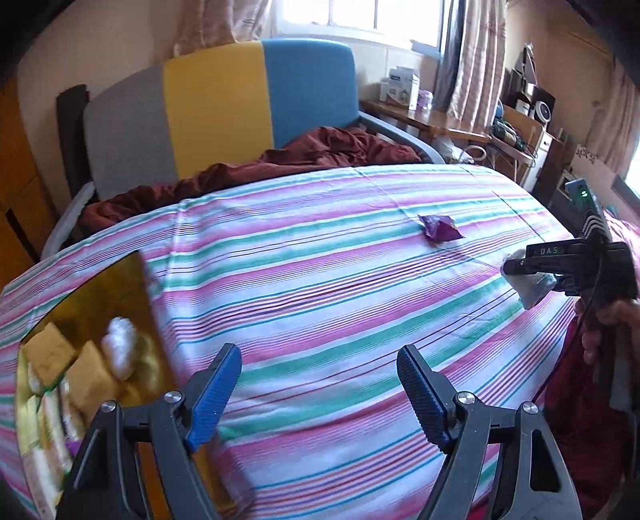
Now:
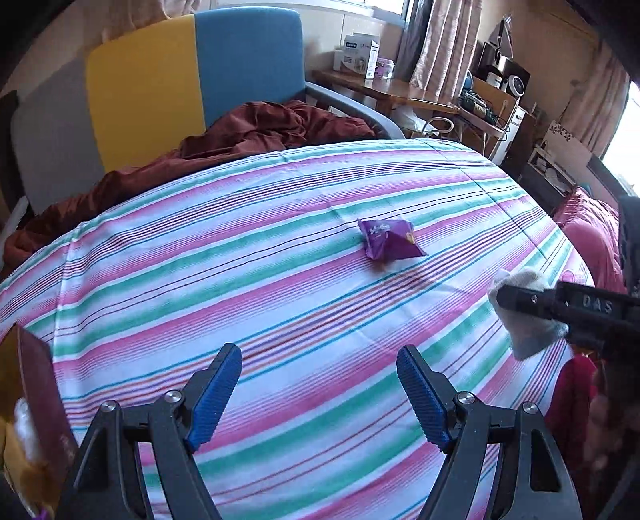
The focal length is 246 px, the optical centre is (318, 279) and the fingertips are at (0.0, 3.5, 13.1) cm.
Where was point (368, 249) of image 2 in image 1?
[426, 232]
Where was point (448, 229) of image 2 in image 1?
[479, 228]
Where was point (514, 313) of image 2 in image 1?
[515, 276]
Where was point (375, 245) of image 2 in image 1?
[431, 228]
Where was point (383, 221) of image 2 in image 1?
[435, 216]
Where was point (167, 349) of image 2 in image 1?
[293, 278]
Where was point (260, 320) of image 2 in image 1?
[360, 266]
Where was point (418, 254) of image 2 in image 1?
[460, 237]
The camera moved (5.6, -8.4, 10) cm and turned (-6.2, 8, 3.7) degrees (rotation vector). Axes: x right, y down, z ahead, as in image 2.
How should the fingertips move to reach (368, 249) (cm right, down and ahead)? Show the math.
In image 1: (426, 232)
Lens distortion: too large to triangulate
Estimated depth ~ 23.6 cm
Right of the camera = (x - centre x) * depth / focal length = (368 - 318) * 23.6 / 246 = 4.8 cm
Down from the camera = (y - centre y) * depth / focal length = (249 - 279) * 23.6 / 246 = -2.9 cm
Offset = (right, down, depth) - fingertips = (4.8, -2.9, 23.6) - (0.0, 3.5, 13.1) = (4.8, -6.4, 10.5) cm
Would the fingertips close on that exact spot? no
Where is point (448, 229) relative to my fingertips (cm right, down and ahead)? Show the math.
In image 1: (479, 228)
Lens distortion: too large to triangulate
Estimated depth ~ 28.6 cm
Right of the camera ~ 17.1 cm
Down from the camera ~ -6.6 cm
Offset = (right, down, depth) - fingertips = (17.1, -6.6, 28.6) - (0.0, 3.5, 13.1) = (17.1, -10.1, 15.5) cm
Would the fingertips close on that exact spot? no
